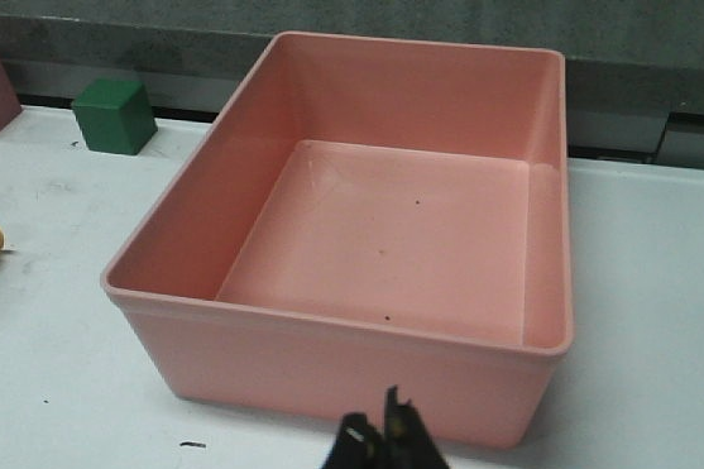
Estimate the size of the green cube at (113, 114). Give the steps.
Actual size ≈ 7.1 cm
Endpoints: (103, 79), (125, 153)
Size in the image = √((125 − 103)² + (153 − 79)²) = 77 px
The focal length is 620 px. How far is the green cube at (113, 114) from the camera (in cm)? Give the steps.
Depth = focal length × actual size ÷ size in the image = 620 × 7.1 ÷ 77 = 57.2 cm
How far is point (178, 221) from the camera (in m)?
0.389
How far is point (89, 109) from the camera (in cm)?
55.8
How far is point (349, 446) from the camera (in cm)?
9.7
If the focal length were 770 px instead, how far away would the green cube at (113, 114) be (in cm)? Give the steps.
Depth = focal length × actual size ÷ size in the image = 770 × 7.1 ÷ 77 = 71.0 cm
